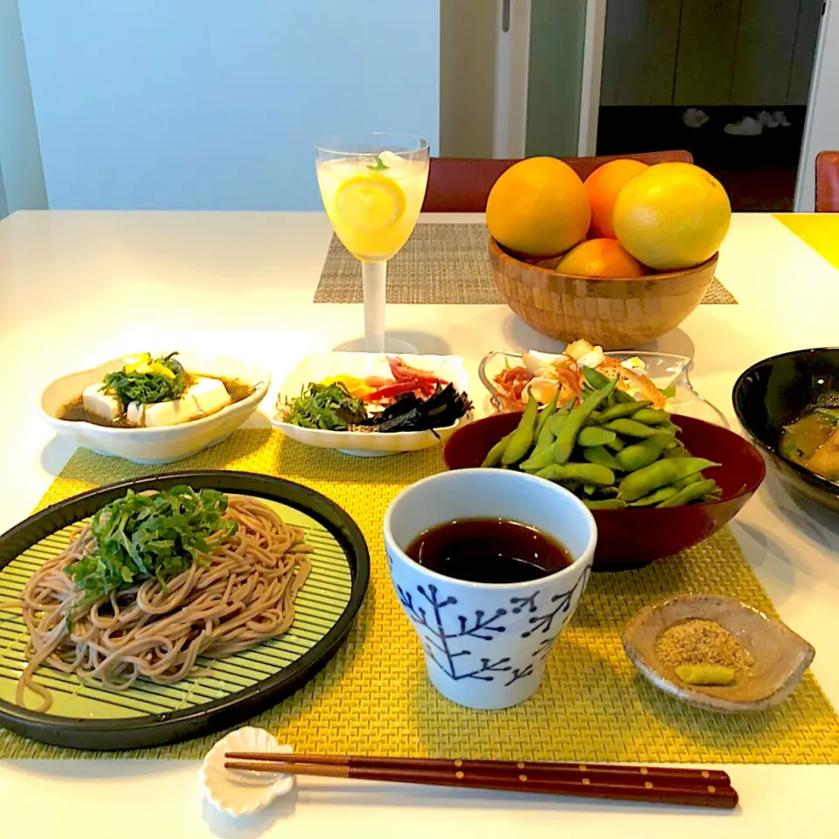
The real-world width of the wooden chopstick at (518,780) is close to 0.9 cm.
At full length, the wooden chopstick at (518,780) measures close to 22.2 cm.
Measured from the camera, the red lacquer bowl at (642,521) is 67.7 cm away.
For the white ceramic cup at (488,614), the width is 8.8 cm.
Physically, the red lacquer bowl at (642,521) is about 15.5 cm in length.
